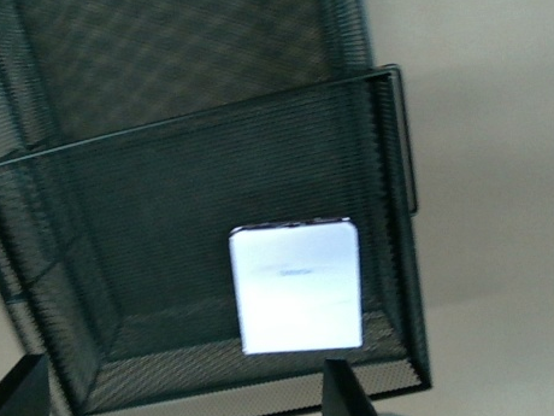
- The tray @ (49, 271) lands on which side, left or right, if the image is flipped side-to-side?
= right
- If this photo were mirrored left to right, would the part of the tray @ (49, 271) end up on the left half?
= no
